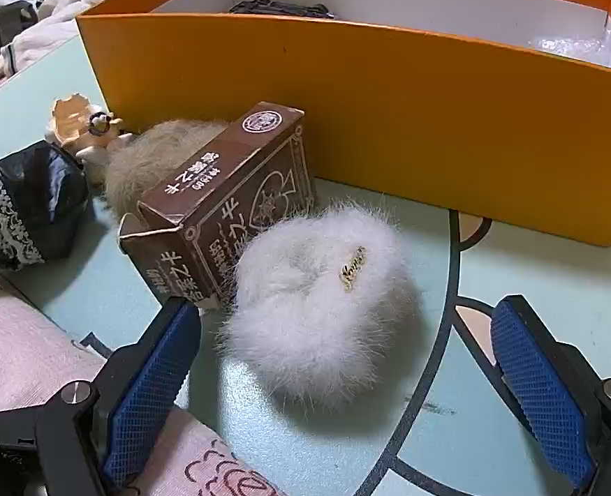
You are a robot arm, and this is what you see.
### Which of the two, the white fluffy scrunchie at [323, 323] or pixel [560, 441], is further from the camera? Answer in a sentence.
Depth comparison of the white fluffy scrunchie at [323, 323] and pixel [560, 441]: the farther is the white fluffy scrunchie at [323, 323].

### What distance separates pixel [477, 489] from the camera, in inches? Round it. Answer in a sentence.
From where the picture was taken, pixel [477, 489] is about 4 inches away.

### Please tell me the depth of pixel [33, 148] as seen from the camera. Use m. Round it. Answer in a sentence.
Seen from the camera, pixel [33, 148] lies at a depth of 0.15 meters.

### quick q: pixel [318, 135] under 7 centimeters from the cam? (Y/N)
N

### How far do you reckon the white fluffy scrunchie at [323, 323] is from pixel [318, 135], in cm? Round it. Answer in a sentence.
The straight-line distance between the white fluffy scrunchie at [323, 323] and pixel [318, 135] is 8 centimeters.

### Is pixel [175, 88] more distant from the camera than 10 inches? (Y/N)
N

